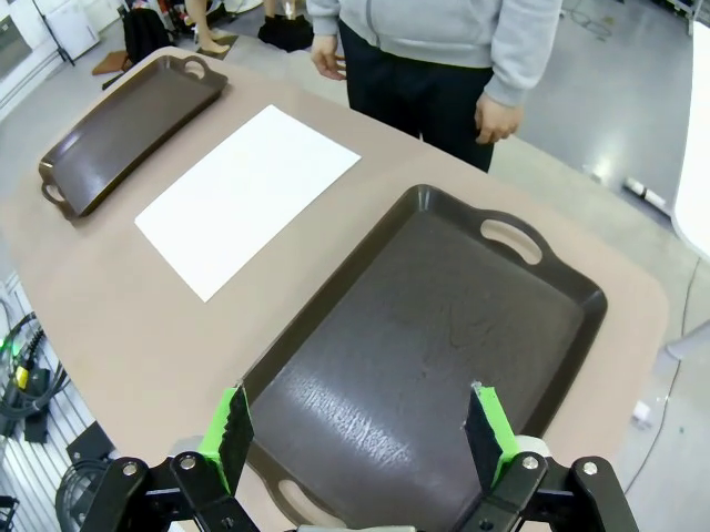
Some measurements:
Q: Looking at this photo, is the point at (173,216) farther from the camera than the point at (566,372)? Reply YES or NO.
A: YES.
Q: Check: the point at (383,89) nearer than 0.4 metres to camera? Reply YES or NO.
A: NO.
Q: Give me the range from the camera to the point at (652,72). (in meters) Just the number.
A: 2.001
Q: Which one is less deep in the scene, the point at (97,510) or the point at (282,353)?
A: point at (97,510)
